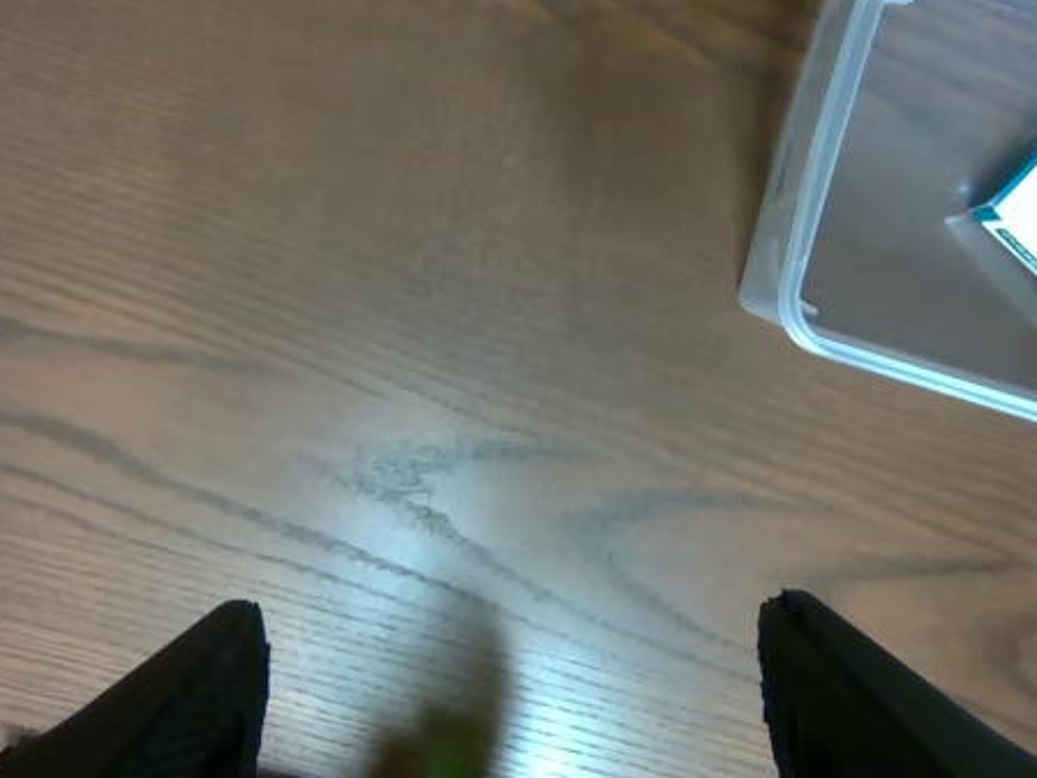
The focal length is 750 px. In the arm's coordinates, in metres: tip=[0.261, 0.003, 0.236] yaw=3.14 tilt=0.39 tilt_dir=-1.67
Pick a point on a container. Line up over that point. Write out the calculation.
Container: at (971, 35)
Going straight down, the gripper lands at: (519, 399)
Gap right in the image ≈ 0.200 m
Gap up in the image ≈ 0.164 m
Image right, in the arm's axes = (cos(yaw), sin(yaw)) = (cos(3.14), sin(3.14)) = (-1.000, 0.002)
Image up, in the arm's axes = (-sin(yaw), cos(yaw)) = (-0.002, -1.000)
Move = gap right × image right + gap up × image up = 0.200 × (-1.000, 0.002) + 0.164 × (-0.002, -1.000) = (-0.200, -0.164) m
Goal = tip + move = (0.261, 0.003) + (-0.200, -0.164) = (0.061, -0.161) m
Length of the move = √((-0.200)² + (-0.164)²) = 0.259 m
Lined up to begin with (within 0.02 m)? 0.259 ≥ 0.02, so no
